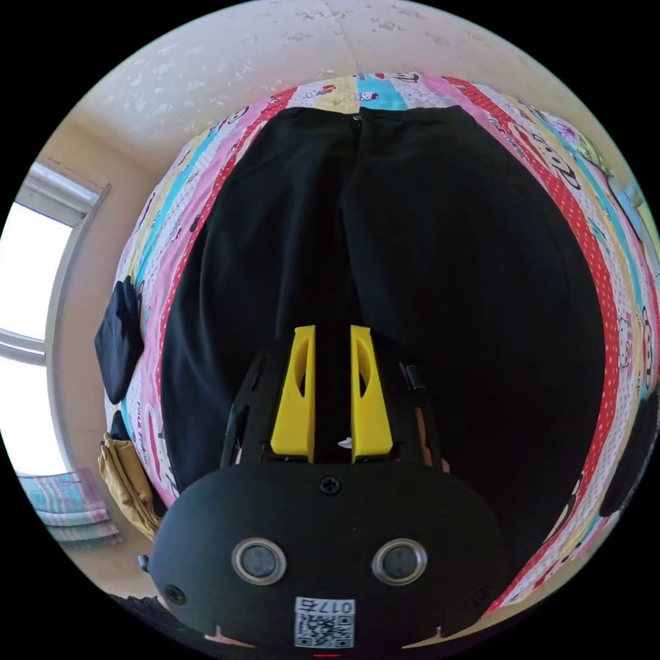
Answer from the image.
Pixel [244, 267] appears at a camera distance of 0.165 m.
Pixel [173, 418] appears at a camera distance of 0.187 m.
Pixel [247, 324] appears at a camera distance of 0.158 m.
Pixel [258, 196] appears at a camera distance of 0.175 m.
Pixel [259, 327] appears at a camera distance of 0.155 m.
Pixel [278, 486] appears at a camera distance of 0.043 m.
